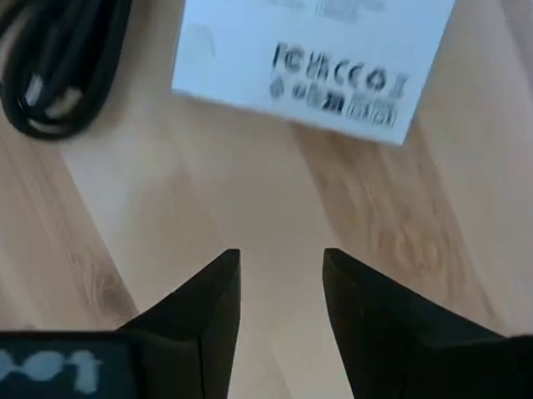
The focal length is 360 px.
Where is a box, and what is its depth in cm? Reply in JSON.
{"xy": [319, 62], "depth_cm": 11.8}
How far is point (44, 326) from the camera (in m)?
0.15
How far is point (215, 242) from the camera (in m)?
0.15
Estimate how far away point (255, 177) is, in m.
0.14
